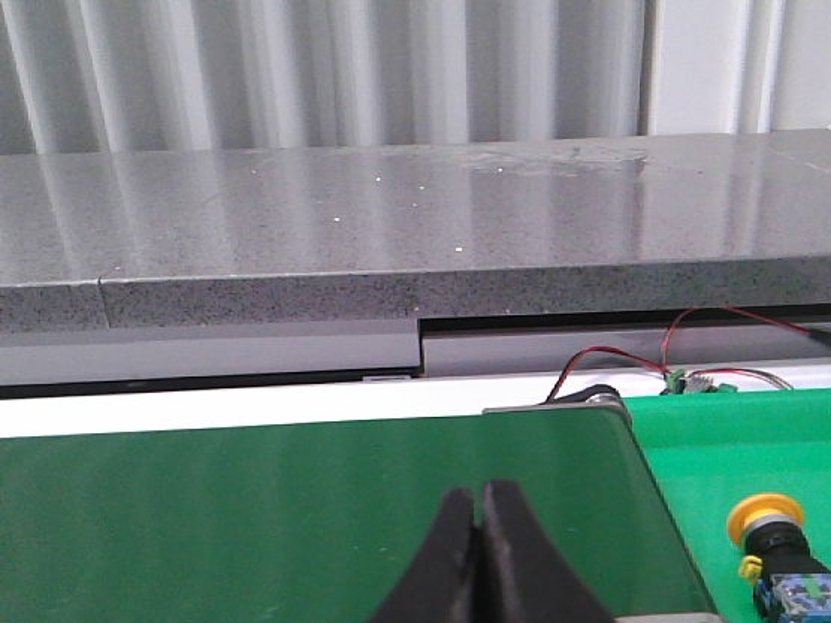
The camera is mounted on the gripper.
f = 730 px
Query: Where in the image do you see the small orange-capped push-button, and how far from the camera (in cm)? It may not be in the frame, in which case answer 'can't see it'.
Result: (792, 574), 26 centimeters
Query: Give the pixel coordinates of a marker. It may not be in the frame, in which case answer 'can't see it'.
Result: can't see it
